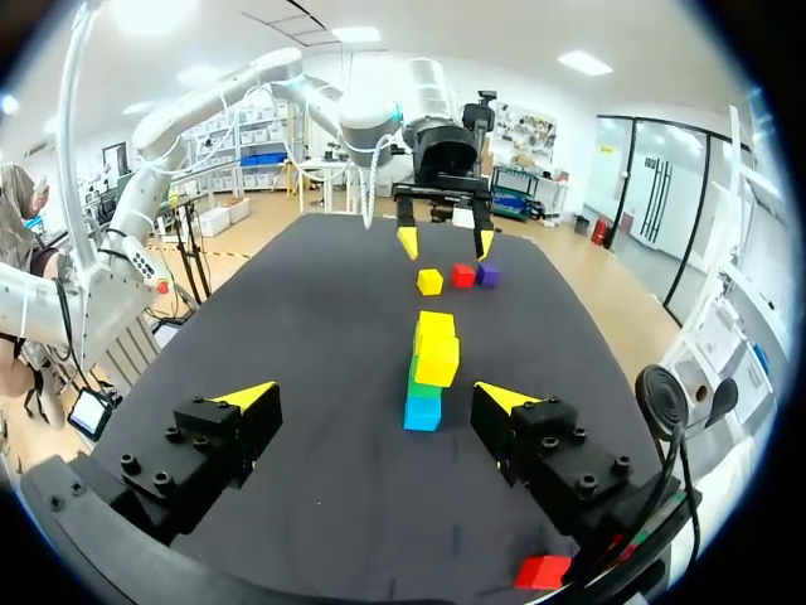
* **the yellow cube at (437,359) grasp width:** 32 millimetres
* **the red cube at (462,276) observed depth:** 441 millimetres
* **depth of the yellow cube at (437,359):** 194 millimetres
